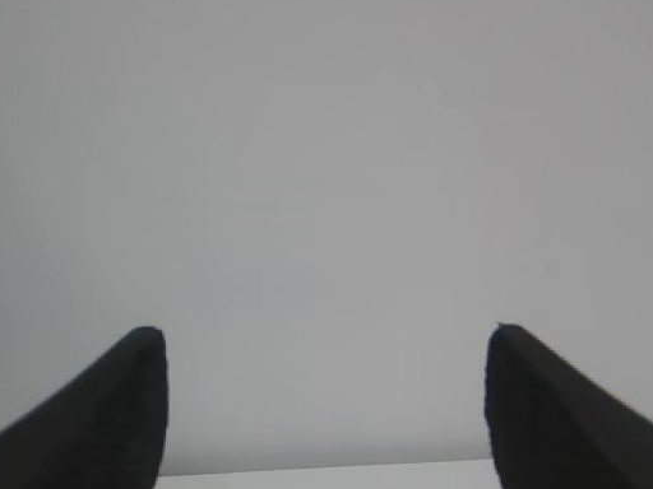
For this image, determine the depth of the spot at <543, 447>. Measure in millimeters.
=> 92 mm
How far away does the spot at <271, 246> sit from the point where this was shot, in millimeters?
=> 573 mm
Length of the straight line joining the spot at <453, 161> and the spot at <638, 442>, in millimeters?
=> 488 mm
